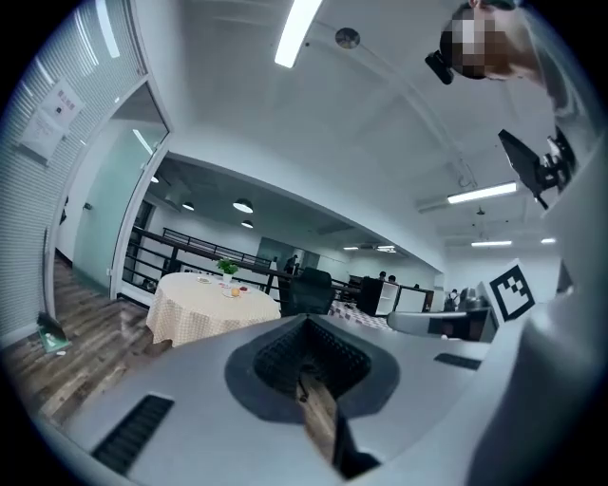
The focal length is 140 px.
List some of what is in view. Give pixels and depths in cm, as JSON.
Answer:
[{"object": "table", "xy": [205, 305], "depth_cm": 75.5}]

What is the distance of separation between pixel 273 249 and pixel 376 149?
5980 millimetres

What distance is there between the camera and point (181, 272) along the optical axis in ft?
3.680

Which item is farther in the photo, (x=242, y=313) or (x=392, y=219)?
(x=392, y=219)

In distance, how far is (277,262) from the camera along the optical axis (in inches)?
281.86

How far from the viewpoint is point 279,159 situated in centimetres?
204.8

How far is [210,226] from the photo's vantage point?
6379 mm

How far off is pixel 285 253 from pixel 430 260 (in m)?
6.136

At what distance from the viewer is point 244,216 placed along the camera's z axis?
673.6 cm

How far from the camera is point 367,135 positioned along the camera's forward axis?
87.89 inches

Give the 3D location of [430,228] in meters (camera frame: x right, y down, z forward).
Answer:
(4.170, -0.520, 3.767)

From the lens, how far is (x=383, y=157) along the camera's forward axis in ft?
8.445

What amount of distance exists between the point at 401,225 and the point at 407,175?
3.984 ft

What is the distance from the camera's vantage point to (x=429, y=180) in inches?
100.61

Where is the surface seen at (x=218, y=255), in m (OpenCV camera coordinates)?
(-1.138, 0.156, 1.744)

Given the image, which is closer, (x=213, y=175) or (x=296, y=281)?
(x=296, y=281)

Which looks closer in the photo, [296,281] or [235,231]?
[296,281]

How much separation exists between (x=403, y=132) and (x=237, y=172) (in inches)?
114.87
